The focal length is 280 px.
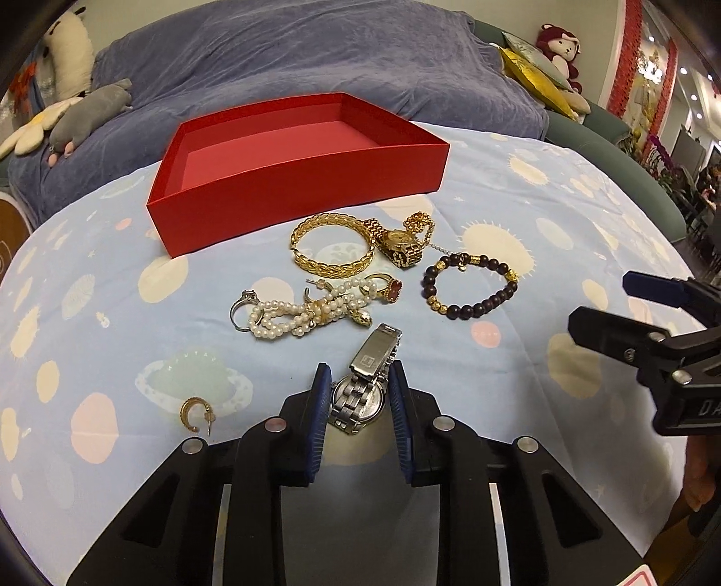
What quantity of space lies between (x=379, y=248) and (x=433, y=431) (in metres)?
0.137

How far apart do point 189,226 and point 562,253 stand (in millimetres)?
310

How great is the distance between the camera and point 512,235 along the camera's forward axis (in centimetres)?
21.4

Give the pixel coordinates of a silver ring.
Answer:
(241, 311)

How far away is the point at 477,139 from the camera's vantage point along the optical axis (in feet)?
1.218

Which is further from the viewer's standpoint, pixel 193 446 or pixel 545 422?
pixel 545 422

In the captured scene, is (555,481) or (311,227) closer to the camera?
(555,481)

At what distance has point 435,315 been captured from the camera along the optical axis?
6.21 inches

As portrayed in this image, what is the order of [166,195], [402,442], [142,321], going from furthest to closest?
[166,195], [142,321], [402,442]

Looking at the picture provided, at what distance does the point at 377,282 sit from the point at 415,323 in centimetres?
3.6

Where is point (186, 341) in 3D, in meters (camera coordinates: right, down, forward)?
(-0.099, 0.022, 0.134)

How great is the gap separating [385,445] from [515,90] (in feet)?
4.889

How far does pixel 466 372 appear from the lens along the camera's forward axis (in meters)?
0.136

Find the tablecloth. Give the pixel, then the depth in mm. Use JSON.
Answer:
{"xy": [518, 203], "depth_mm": 252}

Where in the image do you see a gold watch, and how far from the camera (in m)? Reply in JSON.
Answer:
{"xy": [399, 246], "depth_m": 0.172}

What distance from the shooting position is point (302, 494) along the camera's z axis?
0.314 feet

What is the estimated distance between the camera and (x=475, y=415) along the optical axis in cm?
12.2

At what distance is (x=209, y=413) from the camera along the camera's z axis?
112mm

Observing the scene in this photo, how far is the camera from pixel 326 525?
8.8cm

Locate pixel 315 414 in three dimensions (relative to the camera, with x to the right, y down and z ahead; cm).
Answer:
(-1.5, 3.6, 8.5)
